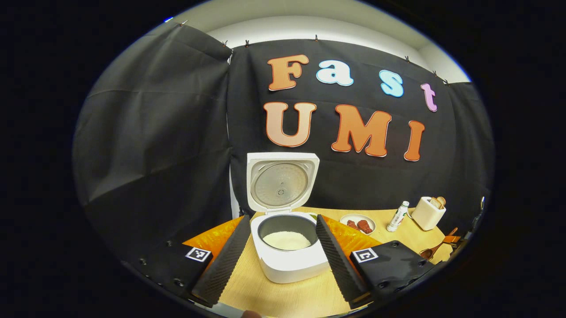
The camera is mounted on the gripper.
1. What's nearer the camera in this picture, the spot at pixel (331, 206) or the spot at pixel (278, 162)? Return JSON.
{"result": "spot at pixel (278, 162)"}
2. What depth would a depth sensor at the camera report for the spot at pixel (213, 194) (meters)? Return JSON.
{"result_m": 0.814}
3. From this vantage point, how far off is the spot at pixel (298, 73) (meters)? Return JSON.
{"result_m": 0.667}
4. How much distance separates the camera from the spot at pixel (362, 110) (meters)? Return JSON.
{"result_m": 0.656}
